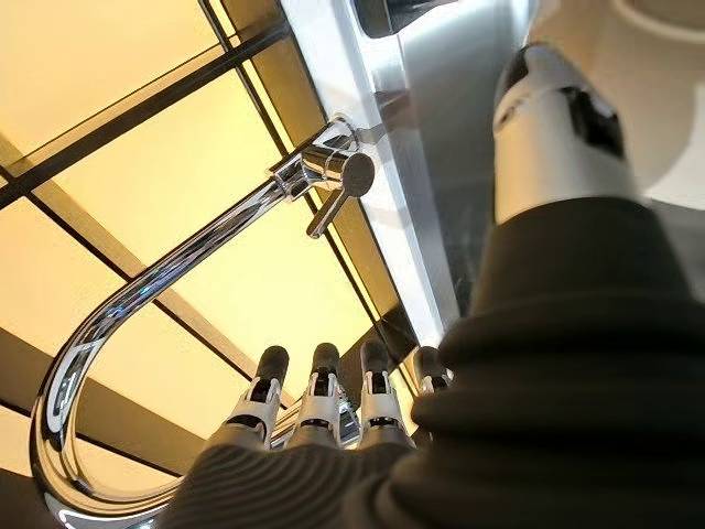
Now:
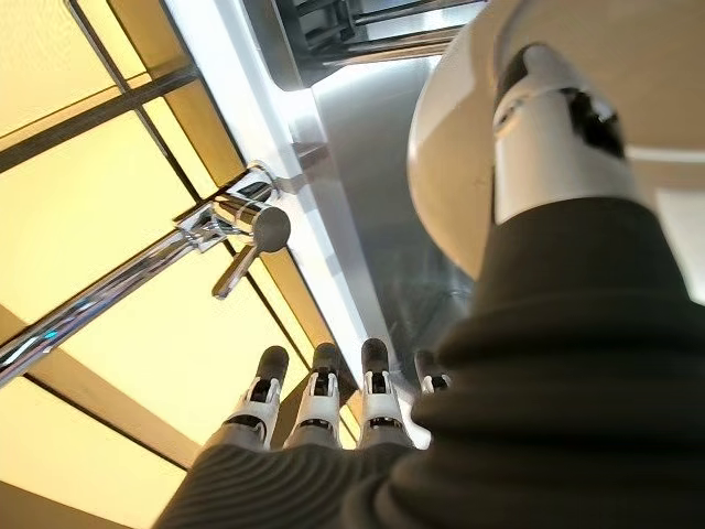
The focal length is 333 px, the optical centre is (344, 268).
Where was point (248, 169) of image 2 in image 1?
[329, 122]
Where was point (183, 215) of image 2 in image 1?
[276, 165]
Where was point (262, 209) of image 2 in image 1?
[349, 156]
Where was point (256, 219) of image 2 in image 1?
[344, 166]
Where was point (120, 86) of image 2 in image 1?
[223, 44]
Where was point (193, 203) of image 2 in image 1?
[281, 156]
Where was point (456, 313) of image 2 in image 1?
hidden
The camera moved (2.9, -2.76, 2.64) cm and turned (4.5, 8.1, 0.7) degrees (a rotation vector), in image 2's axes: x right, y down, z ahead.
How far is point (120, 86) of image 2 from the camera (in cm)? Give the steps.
In image 1: (223, 44)
Lens distortion: small
Corrected for the turn = (223, 44) rotated by (-4.5, -8.1, -0.7) degrees = (171, 69)
Disparity in x = 171 − 120 = 51 px
Pixels from centre = 171 − 344 = -173 px
Depth = (focal length × move right − pixels from centre × move ahead) / disparity = (333 × 2.9 − (-173) × 2.64) / 51 = (965.7 − (-456.72)) / 51 = 1422.42 / 51 = 27.9 cm
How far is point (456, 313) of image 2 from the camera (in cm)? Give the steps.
In image 1: hidden, so can't triangulate
Depth ≈ 57.0 cm
